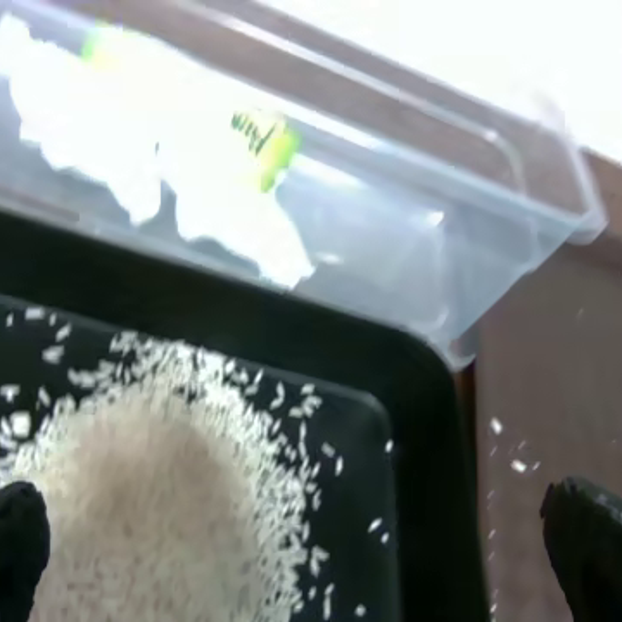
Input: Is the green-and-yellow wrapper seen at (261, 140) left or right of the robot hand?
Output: left
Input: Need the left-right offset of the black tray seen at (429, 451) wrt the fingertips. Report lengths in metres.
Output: right: 0.059 metres
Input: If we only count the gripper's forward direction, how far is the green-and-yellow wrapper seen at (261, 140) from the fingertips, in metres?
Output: around 0.252 metres
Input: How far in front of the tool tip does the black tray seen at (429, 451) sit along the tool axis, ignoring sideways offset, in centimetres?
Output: around 11.7 centimetres
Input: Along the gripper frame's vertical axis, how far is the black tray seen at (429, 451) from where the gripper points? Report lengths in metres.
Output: down: 0.086 metres
